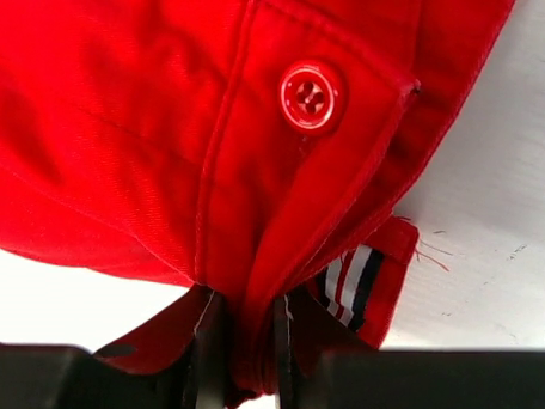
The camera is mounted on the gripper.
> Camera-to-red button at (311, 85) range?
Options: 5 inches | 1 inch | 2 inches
5 inches
